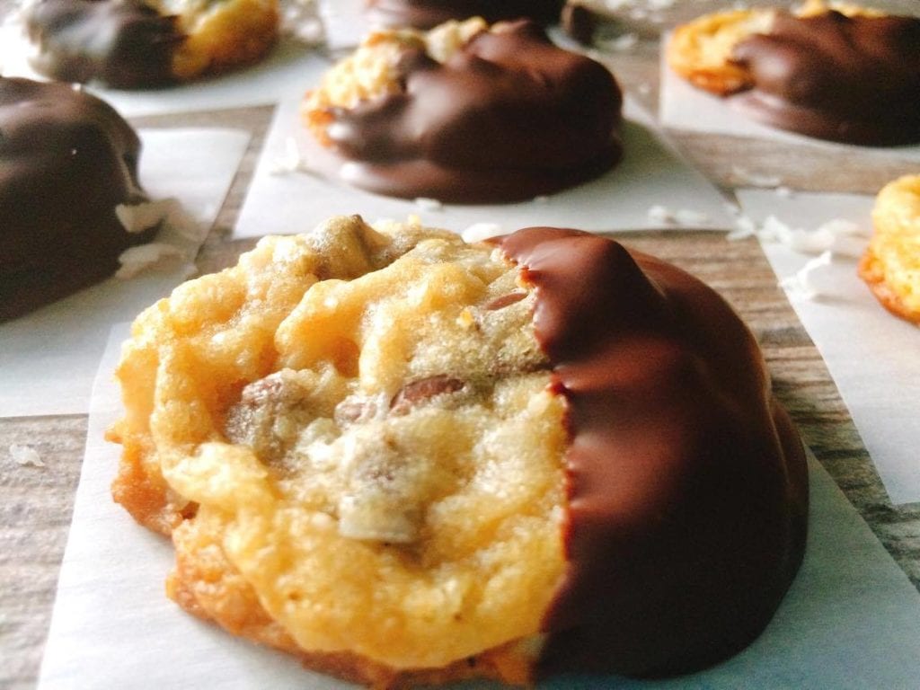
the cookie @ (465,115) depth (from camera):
241mm
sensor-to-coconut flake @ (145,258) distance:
226mm
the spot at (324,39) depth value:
315mm
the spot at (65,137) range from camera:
220mm
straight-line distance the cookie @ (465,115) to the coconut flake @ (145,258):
62mm
